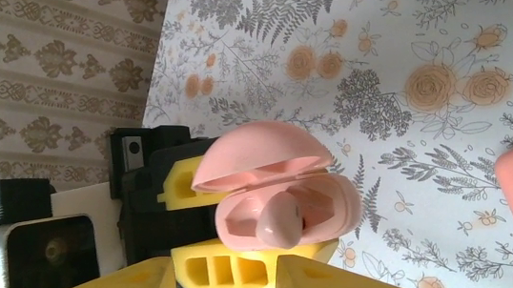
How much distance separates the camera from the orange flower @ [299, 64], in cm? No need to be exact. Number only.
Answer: 43
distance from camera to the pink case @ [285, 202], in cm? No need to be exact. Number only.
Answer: 11
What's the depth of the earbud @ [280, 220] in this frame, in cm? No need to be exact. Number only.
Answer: 11
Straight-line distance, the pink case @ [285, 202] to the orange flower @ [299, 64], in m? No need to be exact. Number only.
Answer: 0.34
